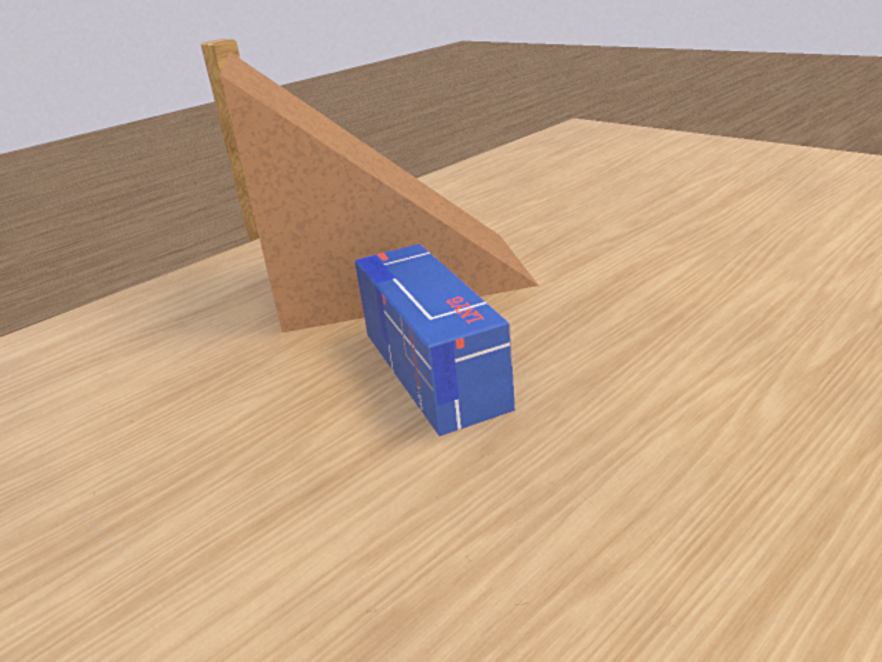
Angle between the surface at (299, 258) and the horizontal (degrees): 90
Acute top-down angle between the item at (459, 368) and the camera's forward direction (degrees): 20
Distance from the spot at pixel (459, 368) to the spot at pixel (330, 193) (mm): 112
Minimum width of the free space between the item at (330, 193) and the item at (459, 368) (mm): 13
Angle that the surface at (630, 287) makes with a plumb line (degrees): 90
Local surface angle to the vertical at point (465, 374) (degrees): 0
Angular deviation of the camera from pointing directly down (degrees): 61
